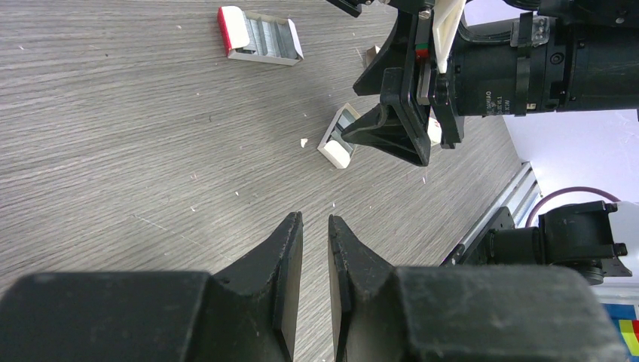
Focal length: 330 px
How far does the camera sit from the spot at (23, 149) in centimeters? Reply in plain English.
16.8 centimetres or so.
depth check: the spot at (140, 180) vs the spot at (175, 309), which is farther
Reply in plain English.
Probably the spot at (140, 180).
is the spot at (477, 207) more distant from the lens than the spot at (235, 213)
Yes
I want to know how far the spot at (89, 120) is from the camera. Measure in centimeters. Reply in plain English.
That's 19.0 centimetres.
Estimate how far from the lens the spot at (149, 127) is. Measure in centimeters. Reply in plain English.
21.0 centimetres, roughly.
